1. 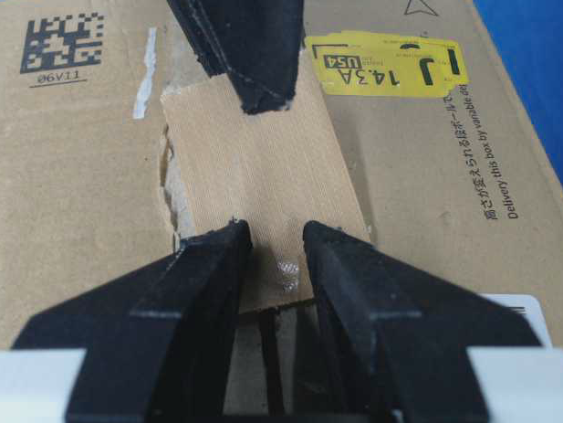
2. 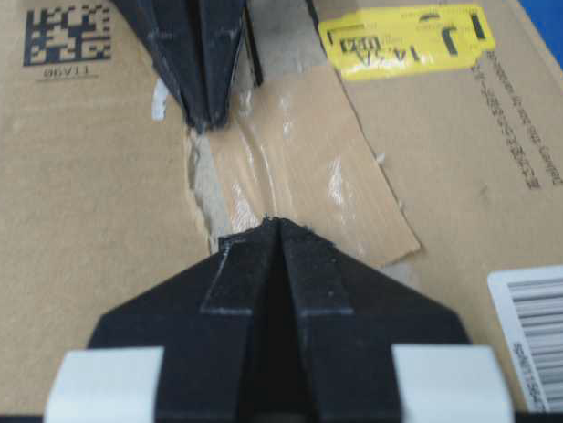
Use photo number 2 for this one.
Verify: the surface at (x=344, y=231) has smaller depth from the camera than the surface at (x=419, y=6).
yes
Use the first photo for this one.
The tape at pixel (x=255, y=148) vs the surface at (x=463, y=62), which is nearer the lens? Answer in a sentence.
Of the tape at pixel (x=255, y=148) and the surface at (x=463, y=62), the shallower in depth is the tape at pixel (x=255, y=148).
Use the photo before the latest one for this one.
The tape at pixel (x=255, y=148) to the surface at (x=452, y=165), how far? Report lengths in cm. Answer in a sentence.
The estimated distance from the surface at (x=452, y=165) to the tape at pixel (x=255, y=148) is 6.6 centimetres.
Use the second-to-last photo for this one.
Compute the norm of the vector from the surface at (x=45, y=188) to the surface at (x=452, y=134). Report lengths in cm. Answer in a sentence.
The distance of the surface at (x=45, y=188) from the surface at (x=452, y=134) is about 13.7 centimetres.
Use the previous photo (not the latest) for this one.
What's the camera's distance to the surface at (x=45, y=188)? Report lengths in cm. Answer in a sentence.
The z-distance from the camera to the surface at (x=45, y=188) is 19.3 centimetres.
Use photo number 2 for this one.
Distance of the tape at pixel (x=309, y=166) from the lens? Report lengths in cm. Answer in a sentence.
Relative to the camera, the tape at pixel (x=309, y=166) sits at a depth of 18.1 centimetres.
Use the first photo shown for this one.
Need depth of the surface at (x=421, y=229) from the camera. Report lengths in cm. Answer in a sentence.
Looking through the camera, the surface at (x=421, y=229) is about 18.1 centimetres away.
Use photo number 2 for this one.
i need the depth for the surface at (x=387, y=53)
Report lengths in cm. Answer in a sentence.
Looking through the camera, the surface at (x=387, y=53) is about 20.7 centimetres away.
